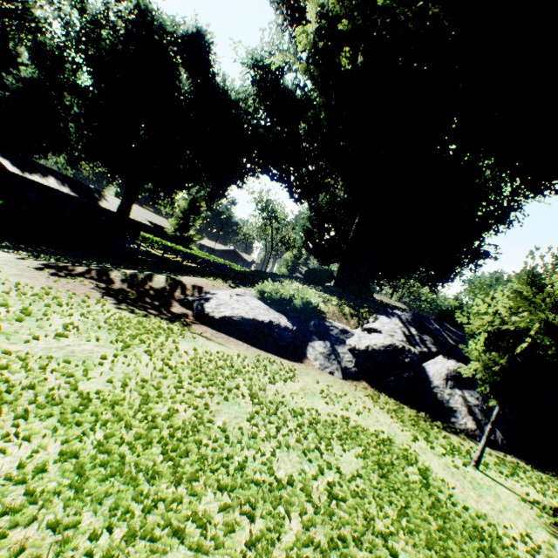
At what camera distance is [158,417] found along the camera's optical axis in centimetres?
378

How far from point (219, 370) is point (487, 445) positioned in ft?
26.2

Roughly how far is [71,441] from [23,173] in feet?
127

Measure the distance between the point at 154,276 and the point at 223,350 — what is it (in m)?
5.64

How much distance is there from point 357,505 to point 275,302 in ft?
25.8

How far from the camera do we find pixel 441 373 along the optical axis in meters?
9.25

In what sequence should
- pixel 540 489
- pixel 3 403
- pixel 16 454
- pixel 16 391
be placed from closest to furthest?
1. pixel 16 454
2. pixel 3 403
3. pixel 16 391
4. pixel 540 489

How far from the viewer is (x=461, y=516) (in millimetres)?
4191

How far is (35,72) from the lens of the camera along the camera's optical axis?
2855cm

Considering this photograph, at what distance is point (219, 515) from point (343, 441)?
2.93 meters

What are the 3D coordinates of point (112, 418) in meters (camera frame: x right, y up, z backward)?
(-2.02, -1.69, -3.39)

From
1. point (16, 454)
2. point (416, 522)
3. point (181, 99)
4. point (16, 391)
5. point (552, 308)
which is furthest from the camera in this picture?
point (181, 99)

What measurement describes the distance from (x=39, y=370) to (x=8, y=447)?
4.93 ft

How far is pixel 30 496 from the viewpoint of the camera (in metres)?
2.20

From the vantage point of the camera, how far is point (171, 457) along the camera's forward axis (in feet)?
10.4

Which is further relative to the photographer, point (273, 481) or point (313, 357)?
point (313, 357)

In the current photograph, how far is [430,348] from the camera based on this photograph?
10227mm

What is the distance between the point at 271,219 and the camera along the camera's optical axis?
56.7 metres

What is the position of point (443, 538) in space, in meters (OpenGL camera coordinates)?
(2.05, -3.24, -3.48)

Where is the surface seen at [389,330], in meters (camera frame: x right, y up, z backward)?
(4.25, -2.00, -10.76)

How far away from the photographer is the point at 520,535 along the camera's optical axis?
13.9ft

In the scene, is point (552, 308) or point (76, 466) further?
point (552, 308)

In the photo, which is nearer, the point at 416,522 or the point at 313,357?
the point at 416,522
